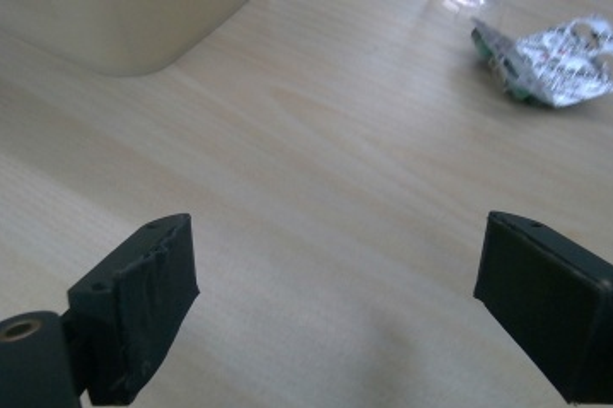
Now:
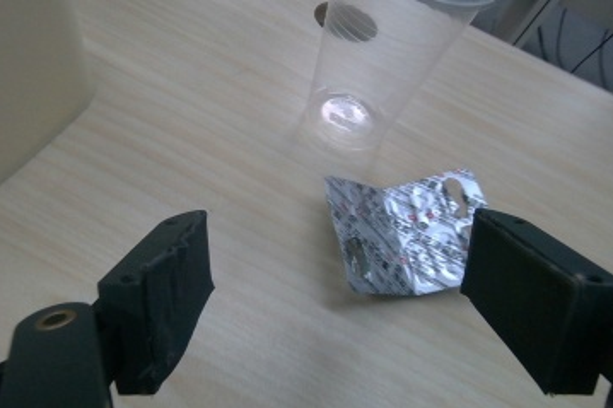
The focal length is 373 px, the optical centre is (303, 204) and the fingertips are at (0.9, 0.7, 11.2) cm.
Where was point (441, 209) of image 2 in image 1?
[571, 45]
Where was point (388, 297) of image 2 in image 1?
[535, 101]
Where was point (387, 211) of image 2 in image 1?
[520, 53]
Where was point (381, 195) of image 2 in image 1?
[514, 43]
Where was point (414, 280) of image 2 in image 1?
[552, 97]
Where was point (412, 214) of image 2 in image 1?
[544, 53]
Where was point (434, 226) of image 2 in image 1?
[566, 58]
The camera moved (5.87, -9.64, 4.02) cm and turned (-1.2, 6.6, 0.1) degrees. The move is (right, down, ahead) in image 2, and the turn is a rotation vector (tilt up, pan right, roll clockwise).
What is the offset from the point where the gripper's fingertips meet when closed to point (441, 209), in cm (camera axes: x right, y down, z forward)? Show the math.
In image 1: (571, 45)
Lens distortion: small
Without the rotation = (571, 45) rotated by (1.2, -6.6, -0.1) degrees = (512, 47)
Disparity in y = 47 - 209 = -162 px
Pixels from centre = 47 - 204 = -157 px
Depth = (focal length * move down - pixels from centre * move ahead) / disparity = (373 * (-9.64) - (-157) * 4.02) / (-162) = (-3595.72 - (-631.14)) / (-162) = -2964.58 / (-162) = 18.3 cm
Right of the camera = (x - centre x) * depth / focal length = (441 - 303) * 18.3 / 373 = 6.8 cm
Down from the camera = (y - centre y) * depth / focal length = (209 - 204) * 18.3 / 373 = 0.2 cm
Offset = (right, down, depth) - fingertips = (6.8, 0.2, 18.3) - (0.9, 0.7, 11.2) = (5.9, -0.5, 7.1) cm
Between the fingers? no
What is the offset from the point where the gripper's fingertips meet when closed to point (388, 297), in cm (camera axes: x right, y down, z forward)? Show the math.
In image 1: (535, 101)
Lens distortion: small
Without the rotation = (535, 101) rotated by (1.2, -6.6, -0.1) degrees = (480, 99)
Disparity in y = 99 - 297 = -198 px
Pixels from centre = 99 - 204 = -105 px
Depth = (focal length * move down - pixels from centre * move ahead) / disparity = (373 * (-9.64) - (-105) * 4.02) / (-198) = (-3595.72 - (-422.1)) / (-198) = -3173.62 / (-198) = 16.0 cm
Right of the camera = (x - centre x) * depth / focal length = (388 - 303) * 16.0 / 373 = 3.6 cm
Down from the camera = (y - centre y) * depth / focal length = (297 - 204) * 16.0 / 373 = 4.0 cm
Offset = (right, down, depth) - fingertips = (3.6, 4.0, 16.0) - (0.9, 0.7, 11.2) = (2.7, 3.3, 4.8) cm
Between the fingers? no
